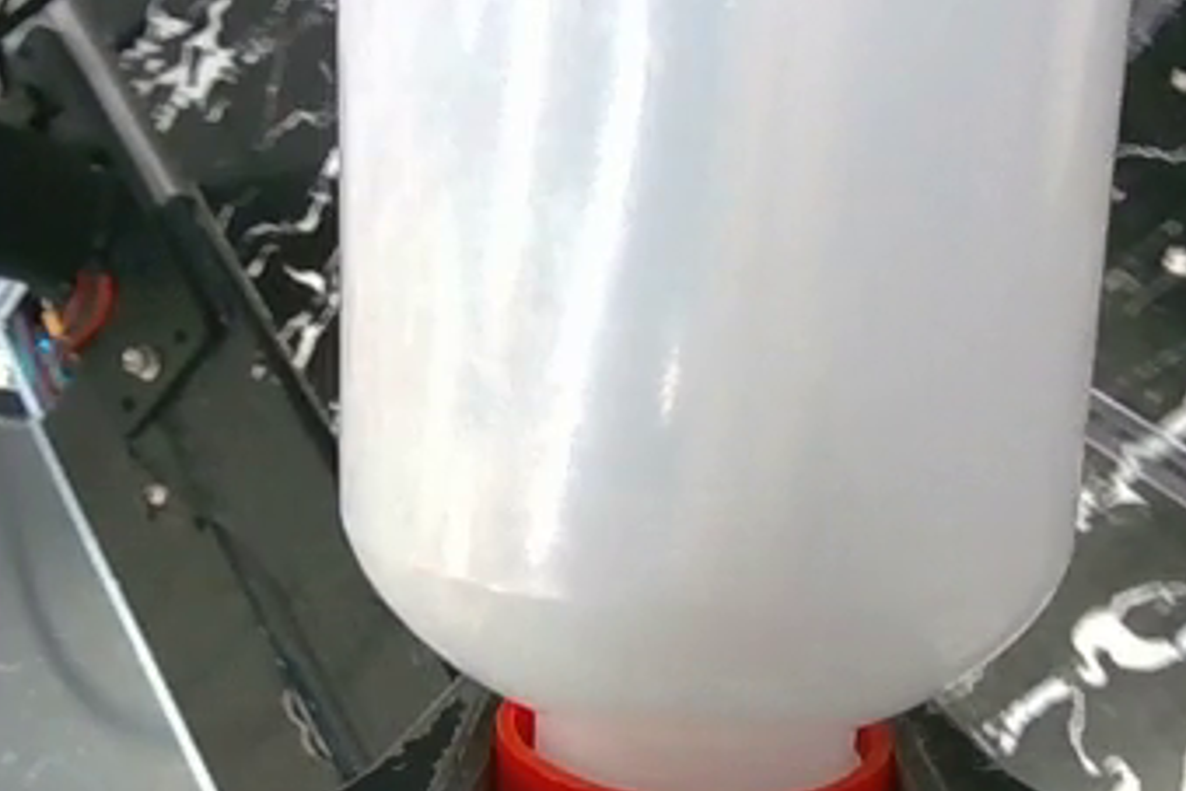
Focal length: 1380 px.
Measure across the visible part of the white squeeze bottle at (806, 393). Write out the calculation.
True size ~ 5.2 cm
Opposite edges: (344, 393), (1086, 393)
Size in the image = 1086 - 344 = 742 px
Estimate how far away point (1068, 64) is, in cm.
8.5
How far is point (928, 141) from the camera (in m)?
0.080
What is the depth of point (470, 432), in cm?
8.7
